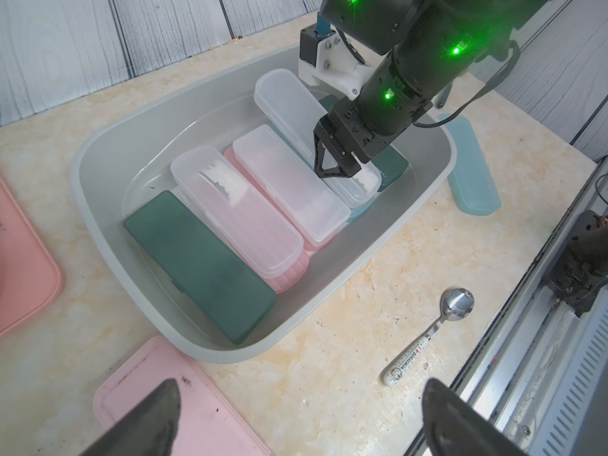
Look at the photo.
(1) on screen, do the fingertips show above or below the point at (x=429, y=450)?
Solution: above
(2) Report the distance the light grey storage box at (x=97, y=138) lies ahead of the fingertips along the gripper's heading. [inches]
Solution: 10.1 in
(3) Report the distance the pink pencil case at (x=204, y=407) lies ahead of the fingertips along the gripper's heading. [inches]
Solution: 3.8 in
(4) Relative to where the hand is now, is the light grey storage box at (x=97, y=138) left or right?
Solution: left
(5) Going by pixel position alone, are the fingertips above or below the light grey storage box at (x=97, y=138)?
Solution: below
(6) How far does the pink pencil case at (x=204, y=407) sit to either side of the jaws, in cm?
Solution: left: 9.0 cm
